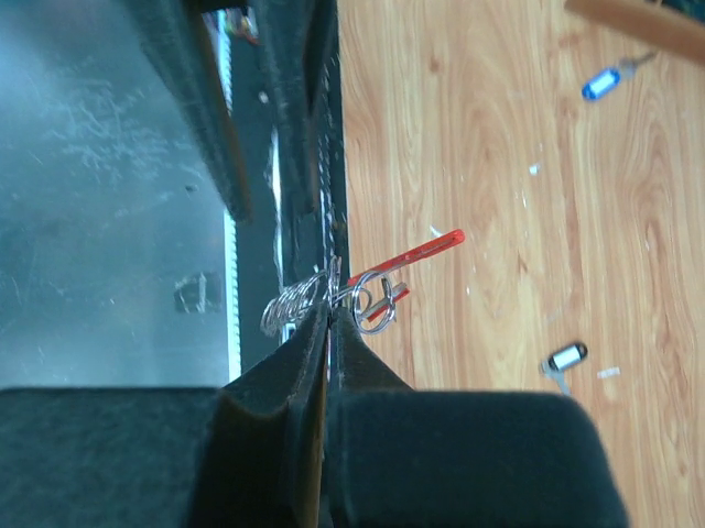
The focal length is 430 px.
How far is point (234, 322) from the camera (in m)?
0.509
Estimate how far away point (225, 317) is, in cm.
50.9
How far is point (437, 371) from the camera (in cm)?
49.9
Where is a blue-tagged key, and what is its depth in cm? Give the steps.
Pixel: (608, 79)
Endpoints: (584, 96), (645, 55)
Size in the image = sqrt((645 - 584)**2 + (96 - 55)**2) = 73 px
Real size ~ 9.2 cm
Distance from the camera = focal length * real size / size in the image = 430 * 9.2 / 73 = 54.2 cm
